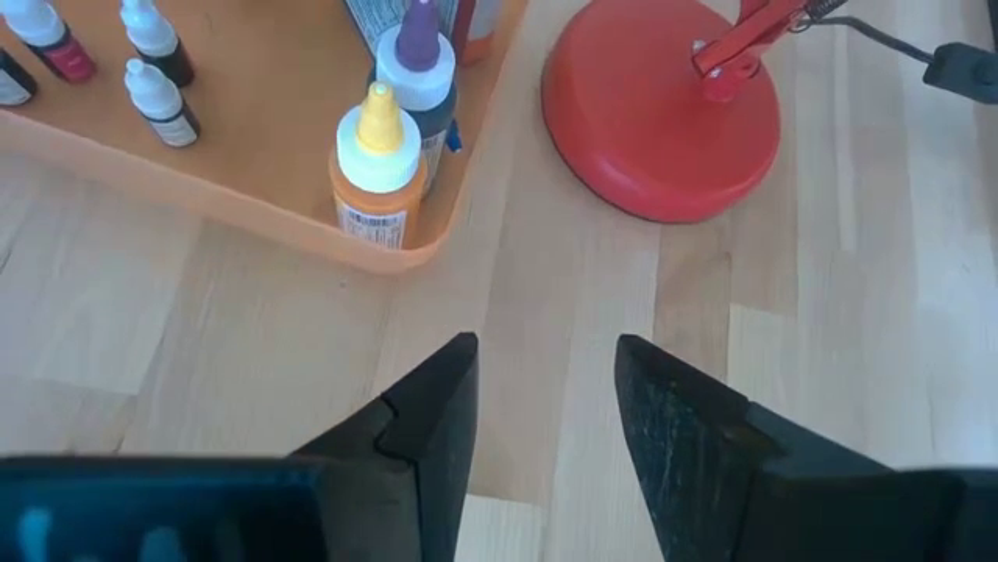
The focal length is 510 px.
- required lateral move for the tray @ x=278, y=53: left
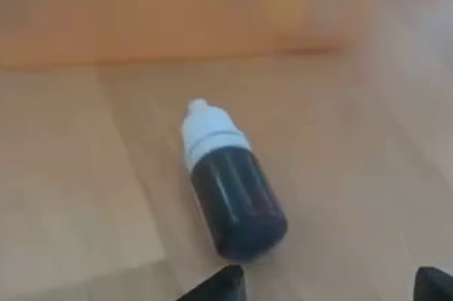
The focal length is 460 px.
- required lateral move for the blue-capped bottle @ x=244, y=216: left
